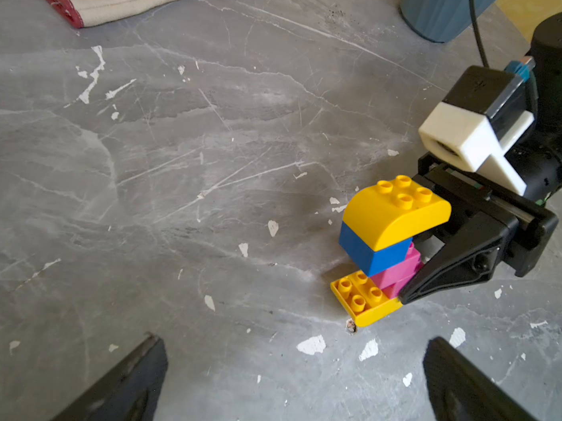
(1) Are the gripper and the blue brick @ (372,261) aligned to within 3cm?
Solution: Nope
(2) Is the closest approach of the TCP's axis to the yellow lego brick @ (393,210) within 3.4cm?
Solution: Nope
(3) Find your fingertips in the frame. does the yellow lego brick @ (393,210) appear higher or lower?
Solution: Higher
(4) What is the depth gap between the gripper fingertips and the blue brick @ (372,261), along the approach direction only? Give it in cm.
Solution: 6.6
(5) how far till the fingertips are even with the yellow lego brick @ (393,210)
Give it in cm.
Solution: 7.6
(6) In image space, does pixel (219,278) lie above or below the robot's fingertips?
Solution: Above
